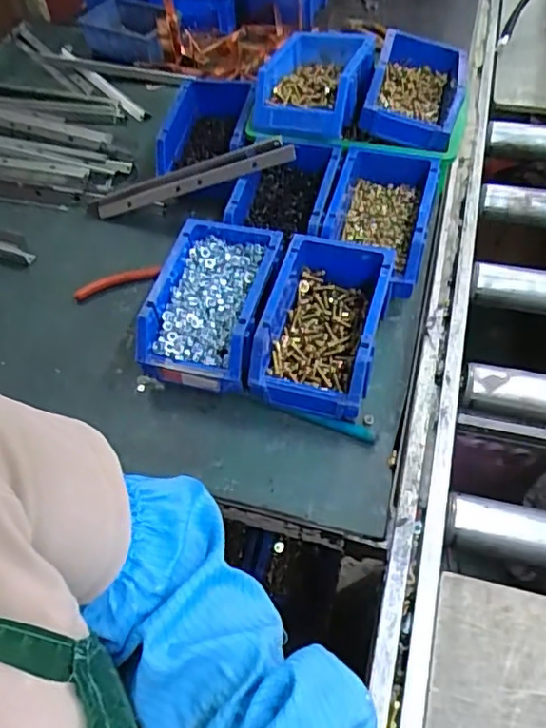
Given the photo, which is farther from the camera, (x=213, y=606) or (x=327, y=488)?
(x=327, y=488)

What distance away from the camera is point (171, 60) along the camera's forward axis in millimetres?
931

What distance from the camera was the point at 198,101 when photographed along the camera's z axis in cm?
77.6

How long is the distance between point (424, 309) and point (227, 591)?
389 millimetres

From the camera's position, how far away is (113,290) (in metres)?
0.634

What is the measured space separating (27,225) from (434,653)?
0.635 m

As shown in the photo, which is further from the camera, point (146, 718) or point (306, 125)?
point (306, 125)

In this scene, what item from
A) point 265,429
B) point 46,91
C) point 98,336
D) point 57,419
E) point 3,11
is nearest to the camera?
point 57,419

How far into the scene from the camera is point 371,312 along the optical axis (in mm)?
519

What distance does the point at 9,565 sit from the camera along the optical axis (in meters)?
0.222

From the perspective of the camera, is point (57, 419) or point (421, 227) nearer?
point (57, 419)

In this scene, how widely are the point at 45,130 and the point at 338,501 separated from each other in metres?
0.655

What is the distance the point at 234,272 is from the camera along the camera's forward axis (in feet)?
1.905

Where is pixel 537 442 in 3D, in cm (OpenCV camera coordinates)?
(38.8, 11.5, 85.3)

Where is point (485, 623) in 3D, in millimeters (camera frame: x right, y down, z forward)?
(161, 197, 441)

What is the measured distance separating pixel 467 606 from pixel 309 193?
1.538ft

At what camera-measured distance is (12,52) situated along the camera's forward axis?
0.985 metres

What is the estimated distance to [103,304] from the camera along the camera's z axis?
0.628 meters

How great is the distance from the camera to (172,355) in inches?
20.95

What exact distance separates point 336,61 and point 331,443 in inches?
20.06

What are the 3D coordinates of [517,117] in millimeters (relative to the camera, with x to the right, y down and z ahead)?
(367, -370, 872)

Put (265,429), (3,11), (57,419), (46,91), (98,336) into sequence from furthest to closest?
(3,11) > (46,91) > (98,336) > (265,429) > (57,419)

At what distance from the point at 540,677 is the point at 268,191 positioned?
539 millimetres
